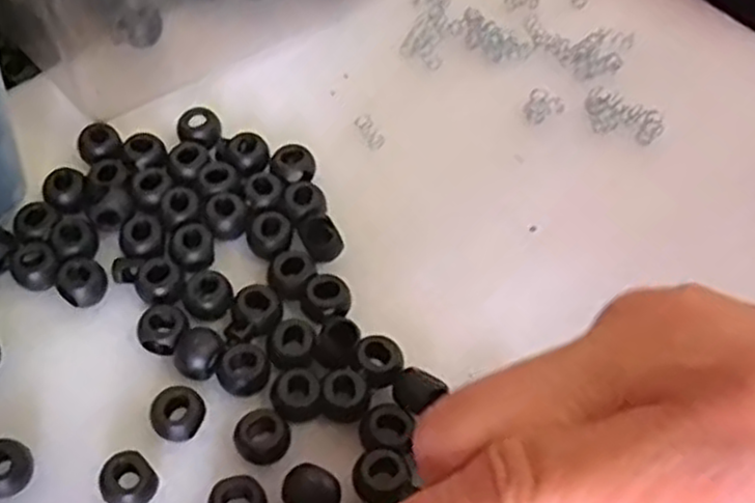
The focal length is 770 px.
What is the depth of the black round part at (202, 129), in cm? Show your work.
Opposite edges: (177, 127), (221, 127)
Real size ~ 2.0 cm
Apparent size = 221 - 177 = 44 px
Distance = focal length * real size / apparent size = 770 * 2.0 / 44 = 35.0 cm
